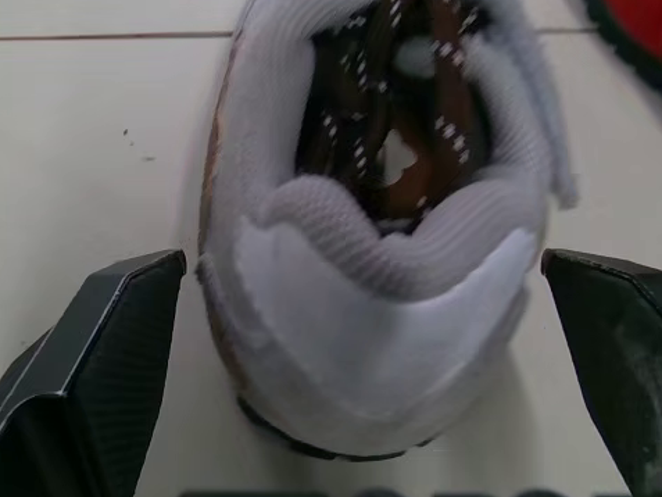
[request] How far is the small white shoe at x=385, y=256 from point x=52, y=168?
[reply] 4 in
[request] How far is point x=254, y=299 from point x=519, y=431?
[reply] 3 in
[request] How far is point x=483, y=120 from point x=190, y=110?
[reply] 3 in
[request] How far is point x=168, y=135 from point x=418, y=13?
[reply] 3 in
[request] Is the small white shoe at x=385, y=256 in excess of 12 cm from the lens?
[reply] no
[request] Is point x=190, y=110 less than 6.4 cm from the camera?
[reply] no
